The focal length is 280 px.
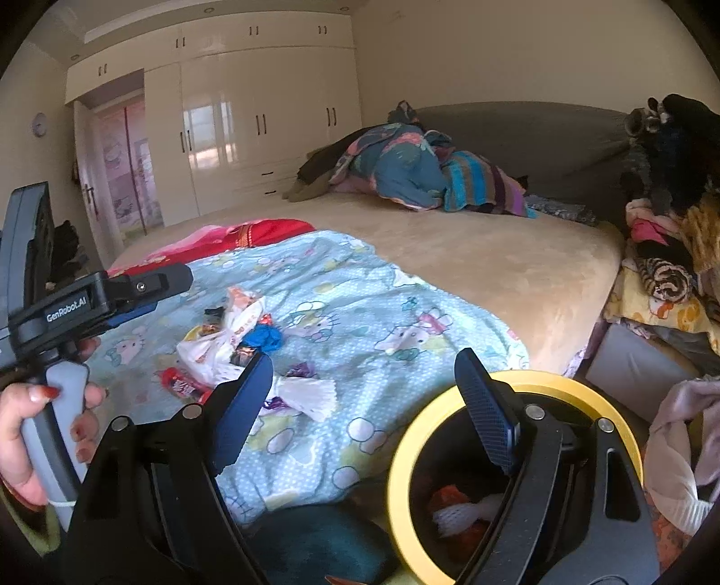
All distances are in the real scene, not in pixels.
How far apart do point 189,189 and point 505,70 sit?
2.91m

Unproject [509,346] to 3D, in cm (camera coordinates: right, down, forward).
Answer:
(23.2, 9.4, 38.0)

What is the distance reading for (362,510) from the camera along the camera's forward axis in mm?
219

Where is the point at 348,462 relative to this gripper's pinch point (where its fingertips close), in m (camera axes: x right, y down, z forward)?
(-0.013, 0.142, 0.111)

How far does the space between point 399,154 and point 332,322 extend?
2.876 feet

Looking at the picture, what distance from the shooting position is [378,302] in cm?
46.0

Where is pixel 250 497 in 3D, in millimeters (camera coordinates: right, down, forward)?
(-113, 217, 207)

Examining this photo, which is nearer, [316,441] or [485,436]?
[485,436]

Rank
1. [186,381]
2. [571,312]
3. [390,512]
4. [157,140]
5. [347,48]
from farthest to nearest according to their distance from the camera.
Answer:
1. [347,48]
2. [157,140]
3. [571,312]
4. [186,381]
5. [390,512]

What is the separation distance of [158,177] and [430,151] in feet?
8.29

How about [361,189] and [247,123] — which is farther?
[247,123]

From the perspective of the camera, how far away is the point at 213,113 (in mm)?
2070

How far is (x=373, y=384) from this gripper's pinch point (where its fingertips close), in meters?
0.20

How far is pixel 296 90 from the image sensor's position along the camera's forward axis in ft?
7.80

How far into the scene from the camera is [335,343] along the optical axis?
1.293 ft

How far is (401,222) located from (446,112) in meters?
1.31

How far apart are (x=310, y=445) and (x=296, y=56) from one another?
11.001ft

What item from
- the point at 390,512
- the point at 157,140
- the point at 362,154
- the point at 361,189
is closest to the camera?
the point at 390,512

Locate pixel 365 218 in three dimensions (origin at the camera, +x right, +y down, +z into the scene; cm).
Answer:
(2.0, -26.9, 108.2)

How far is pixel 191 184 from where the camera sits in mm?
2264

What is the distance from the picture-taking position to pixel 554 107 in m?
1.03

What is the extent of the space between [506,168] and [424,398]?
156.5cm

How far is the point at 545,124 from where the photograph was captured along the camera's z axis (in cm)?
107.8

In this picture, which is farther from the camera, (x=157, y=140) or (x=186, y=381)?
(x=157, y=140)

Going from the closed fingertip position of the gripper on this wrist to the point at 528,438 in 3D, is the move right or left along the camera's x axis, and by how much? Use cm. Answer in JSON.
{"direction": "right", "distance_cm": 5.2}

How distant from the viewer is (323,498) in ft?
0.73

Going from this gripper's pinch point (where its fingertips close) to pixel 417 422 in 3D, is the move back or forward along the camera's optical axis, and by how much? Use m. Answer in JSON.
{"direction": "forward", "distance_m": 0.110}
